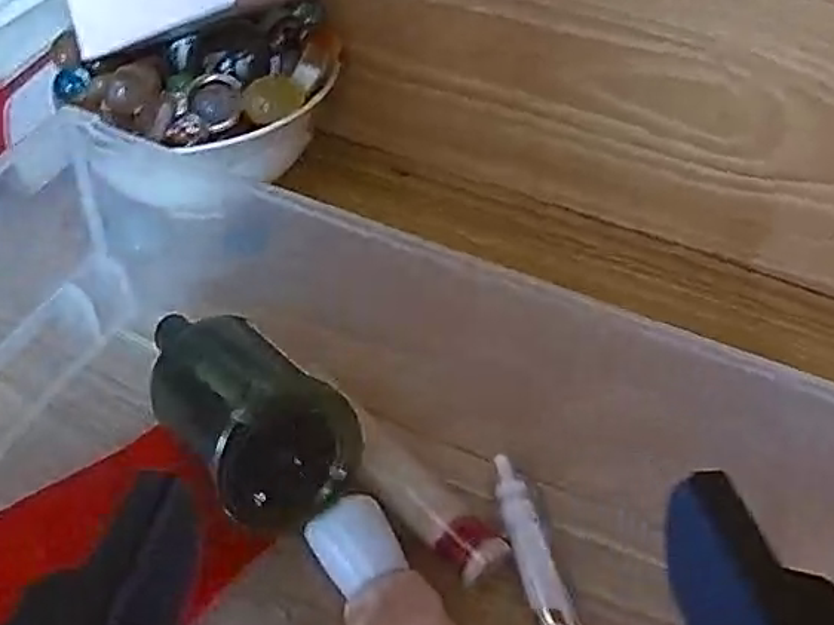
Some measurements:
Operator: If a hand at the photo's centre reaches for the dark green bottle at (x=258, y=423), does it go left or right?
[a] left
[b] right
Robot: [a] left
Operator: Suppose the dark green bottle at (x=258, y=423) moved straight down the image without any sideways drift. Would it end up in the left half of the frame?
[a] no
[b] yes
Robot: [b] yes
